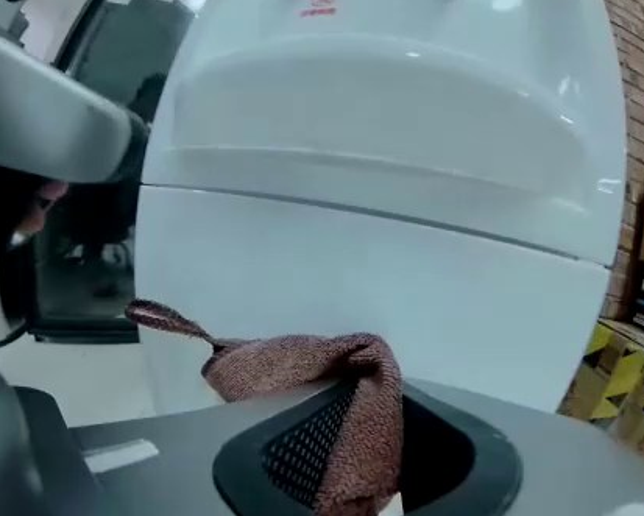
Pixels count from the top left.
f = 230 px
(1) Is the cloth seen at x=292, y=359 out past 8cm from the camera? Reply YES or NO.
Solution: YES
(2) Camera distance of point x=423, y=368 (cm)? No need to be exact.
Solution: 10
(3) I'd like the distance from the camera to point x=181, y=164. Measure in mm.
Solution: 133
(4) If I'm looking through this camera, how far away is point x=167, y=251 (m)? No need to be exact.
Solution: 0.14
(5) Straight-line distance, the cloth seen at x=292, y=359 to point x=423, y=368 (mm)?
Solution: 64
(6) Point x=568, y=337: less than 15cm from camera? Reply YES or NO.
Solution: YES
